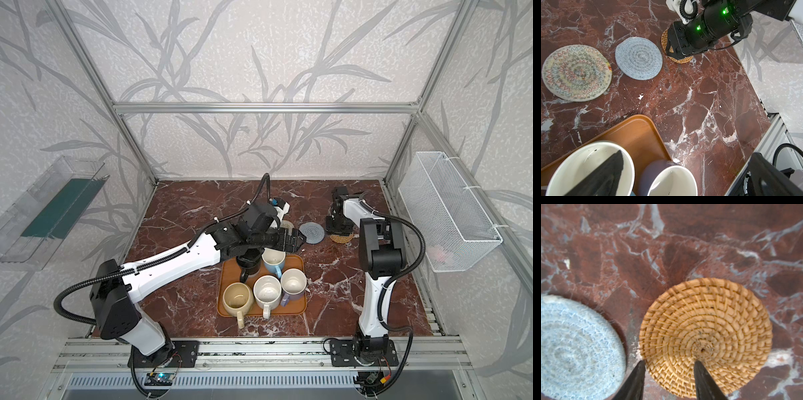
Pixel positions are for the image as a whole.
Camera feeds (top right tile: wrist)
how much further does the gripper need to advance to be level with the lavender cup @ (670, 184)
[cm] 10.1
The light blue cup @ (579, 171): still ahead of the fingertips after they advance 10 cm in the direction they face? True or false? False.
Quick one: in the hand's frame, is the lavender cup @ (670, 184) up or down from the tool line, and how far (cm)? 21.2 down
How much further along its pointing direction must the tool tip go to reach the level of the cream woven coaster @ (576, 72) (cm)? 17.4
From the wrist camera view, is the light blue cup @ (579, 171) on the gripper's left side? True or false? True.
